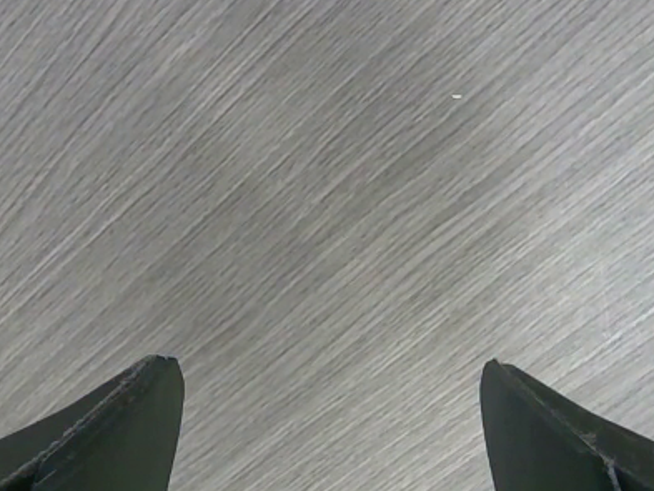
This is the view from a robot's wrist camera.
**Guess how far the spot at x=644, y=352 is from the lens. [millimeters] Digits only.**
235

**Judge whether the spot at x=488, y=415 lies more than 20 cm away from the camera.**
Nope.

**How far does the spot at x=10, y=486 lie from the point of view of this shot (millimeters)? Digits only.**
74

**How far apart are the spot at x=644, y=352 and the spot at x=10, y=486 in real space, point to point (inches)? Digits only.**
8.8

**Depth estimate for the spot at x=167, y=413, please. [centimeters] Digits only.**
13.7

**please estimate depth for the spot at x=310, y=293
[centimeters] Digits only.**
25.5

